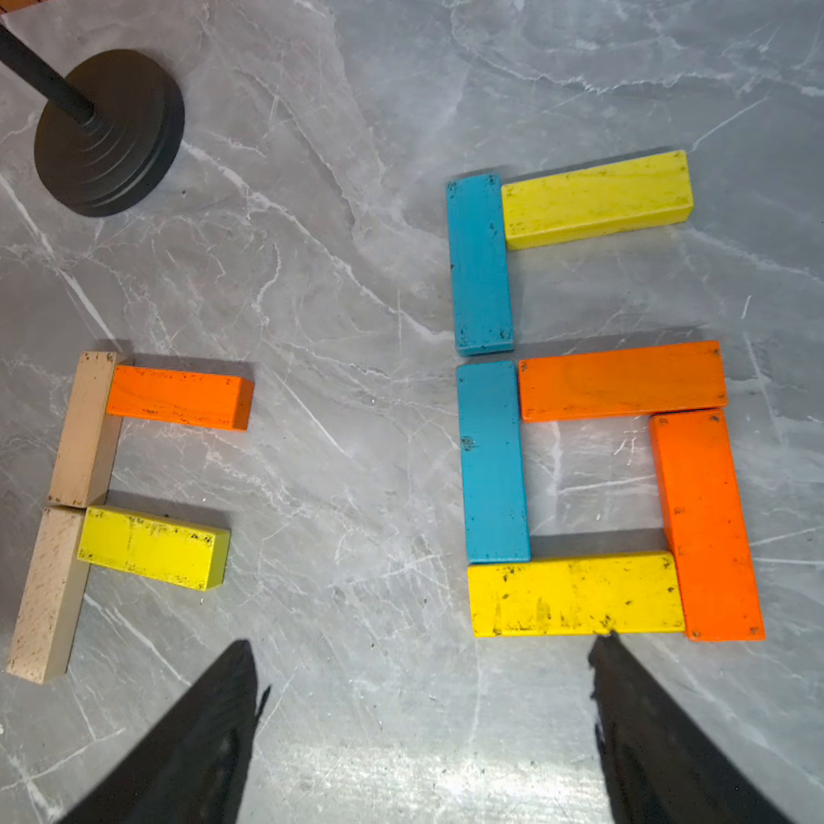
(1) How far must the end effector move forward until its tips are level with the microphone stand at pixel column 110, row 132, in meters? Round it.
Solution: 0.29 m
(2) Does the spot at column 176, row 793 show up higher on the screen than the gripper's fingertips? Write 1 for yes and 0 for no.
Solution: 0
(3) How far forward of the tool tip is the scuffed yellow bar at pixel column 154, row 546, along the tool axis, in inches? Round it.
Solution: 5 in
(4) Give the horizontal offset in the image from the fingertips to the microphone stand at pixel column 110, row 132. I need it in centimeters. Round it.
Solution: left: 22 cm
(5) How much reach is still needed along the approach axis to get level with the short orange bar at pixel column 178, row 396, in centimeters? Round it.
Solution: 18 cm
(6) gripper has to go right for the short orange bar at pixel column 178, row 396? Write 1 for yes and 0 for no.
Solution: 0
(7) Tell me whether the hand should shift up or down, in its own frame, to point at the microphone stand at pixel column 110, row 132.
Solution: up
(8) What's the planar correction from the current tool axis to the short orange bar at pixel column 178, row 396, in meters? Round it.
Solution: left: 0.15 m / down: 0.03 m
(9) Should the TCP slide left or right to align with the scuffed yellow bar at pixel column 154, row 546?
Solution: left
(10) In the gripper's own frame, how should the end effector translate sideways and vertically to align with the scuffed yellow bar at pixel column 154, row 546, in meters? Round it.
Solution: left: 0.15 m / down: 0.10 m
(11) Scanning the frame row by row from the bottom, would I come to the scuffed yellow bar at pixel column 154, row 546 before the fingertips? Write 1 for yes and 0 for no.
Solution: 0
